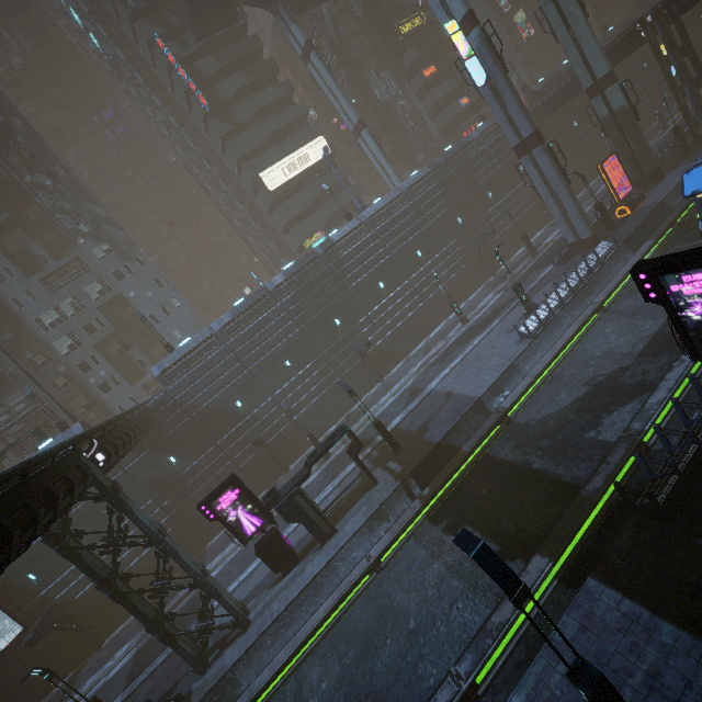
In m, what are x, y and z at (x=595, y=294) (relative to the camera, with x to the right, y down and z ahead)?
(16.46, -3.81, 23.67)

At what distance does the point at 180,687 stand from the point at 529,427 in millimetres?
21253

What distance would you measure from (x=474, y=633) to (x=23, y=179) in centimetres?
5386

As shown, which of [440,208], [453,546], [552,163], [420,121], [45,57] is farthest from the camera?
[45,57]

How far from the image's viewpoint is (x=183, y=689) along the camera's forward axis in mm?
16656

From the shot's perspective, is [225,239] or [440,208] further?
[225,239]

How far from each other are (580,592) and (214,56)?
186 ft

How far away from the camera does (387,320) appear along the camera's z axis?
35.4m

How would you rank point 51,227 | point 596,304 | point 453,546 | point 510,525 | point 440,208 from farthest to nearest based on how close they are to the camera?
1. point 51,227
2. point 440,208
3. point 596,304
4. point 453,546
5. point 510,525

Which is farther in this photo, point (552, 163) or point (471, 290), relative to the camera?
point (471, 290)

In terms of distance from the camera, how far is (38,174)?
123 ft

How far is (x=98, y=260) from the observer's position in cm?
3912

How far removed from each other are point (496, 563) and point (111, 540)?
16754mm

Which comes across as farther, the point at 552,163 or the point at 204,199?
the point at 204,199

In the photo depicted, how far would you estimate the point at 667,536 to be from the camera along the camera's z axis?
944 centimetres

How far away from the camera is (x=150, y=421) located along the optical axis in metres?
26.2

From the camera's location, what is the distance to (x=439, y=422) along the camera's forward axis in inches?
846

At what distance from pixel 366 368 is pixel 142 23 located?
149 feet

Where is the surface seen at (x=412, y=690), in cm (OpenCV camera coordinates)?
(201, 1101, 1138)

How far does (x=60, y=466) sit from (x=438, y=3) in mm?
35165

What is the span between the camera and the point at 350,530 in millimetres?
18438

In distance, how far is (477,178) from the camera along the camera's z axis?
3944cm

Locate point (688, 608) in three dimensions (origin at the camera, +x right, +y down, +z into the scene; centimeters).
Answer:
(777, 593, 809)
